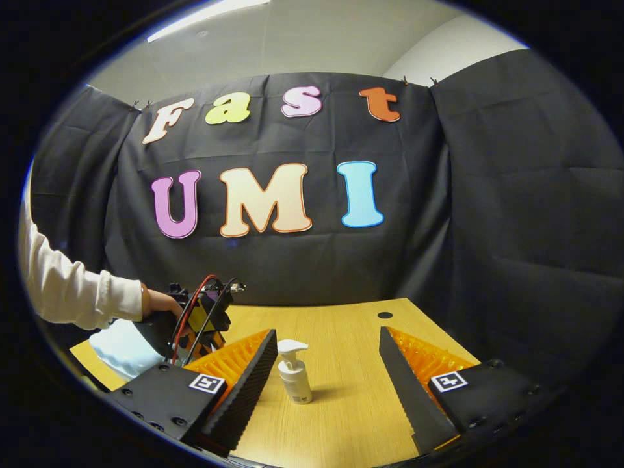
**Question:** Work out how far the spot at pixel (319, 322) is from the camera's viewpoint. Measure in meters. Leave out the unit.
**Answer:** 0.703

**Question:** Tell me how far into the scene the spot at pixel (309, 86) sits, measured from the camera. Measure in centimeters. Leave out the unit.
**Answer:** 89.2

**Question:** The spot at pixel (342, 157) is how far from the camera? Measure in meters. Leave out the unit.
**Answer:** 0.885

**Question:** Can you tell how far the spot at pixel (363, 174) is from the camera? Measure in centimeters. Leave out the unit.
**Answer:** 87.5

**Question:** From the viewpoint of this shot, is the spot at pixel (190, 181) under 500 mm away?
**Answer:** no

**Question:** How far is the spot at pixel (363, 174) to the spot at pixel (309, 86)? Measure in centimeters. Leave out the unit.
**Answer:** 67.8

